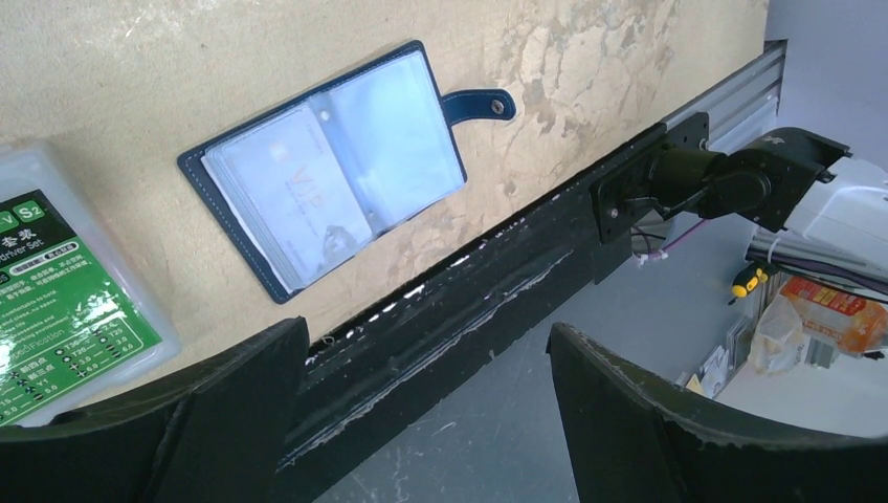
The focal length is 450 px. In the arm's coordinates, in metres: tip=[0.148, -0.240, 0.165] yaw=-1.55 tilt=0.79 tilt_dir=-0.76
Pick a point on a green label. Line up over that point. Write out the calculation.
Green label: pixel (75, 329)
Going straight down, the gripper lands at: (288, 232)
Gap right in the image ≈ -0.100 m
Gap up in the image ≈ -0.020 m
Image right, in the arm's axes = (cos(yaw), sin(yaw)) = (cos(-1.55), sin(-1.55)) = (0.021, -1.000)
Image up, in the arm's axes = (-sin(yaw), cos(yaw)) = (1.000, 0.021)
Move = gap right · image right + gap up · image up = -0.100 · (0.021, -1.000) + (-0.020) · (1.000, 0.021) = (-0.022, 0.100) m
Goal = tip + move = (0.148, -0.240) + (-0.022, 0.100) = (0.126, -0.140) m
Distance to move = √((-0.022)² + 0.100²) = 0.102 m
Already lined up (within 0.02 m)? 0.102 ≥ 0.02, so no
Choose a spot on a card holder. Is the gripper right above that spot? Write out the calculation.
Card holder: pixel (325, 172)
Going straight down, the gripper lands at: (288, 232)
Gap right in the image ≈ 0.025 m
Gap up in the image ≈ 0.033 m
Image right, in the arm's axes = (cos(yaw), sin(yaw)) = (cos(-1.55), sin(-1.55)) = (0.021, -1.000)
Image up, in the arm's axes = (-sin(yaw), cos(yaw)) = (1.000, 0.021)
Move = gap right · image right + gap up · image up = 0.025 · (0.021, -1.000) + 0.033 · (1.000, 0.021) = (0.034, -0.024) m
Goal = tip + move = (0.148, -0.240) + (0.034, -0.024) = (0.182, -0.264) m
Distance to move = √(0.034² + (-0.024)²) = 0.042 m
Lined up (within 0.02 m)? 0.042 ≥ 0.02, so no
